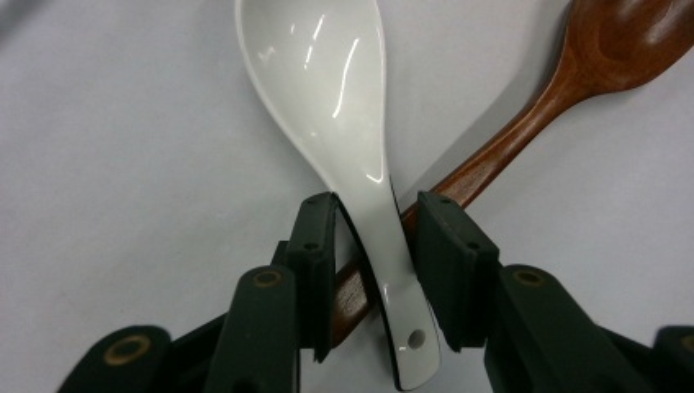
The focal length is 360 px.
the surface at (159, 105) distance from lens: 0.11 m
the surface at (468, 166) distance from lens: 0.11 m
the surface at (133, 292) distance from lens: 0.11 m
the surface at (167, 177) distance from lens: 0.11 m
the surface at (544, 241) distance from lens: 0.12 m
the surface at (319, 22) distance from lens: 0.10 m
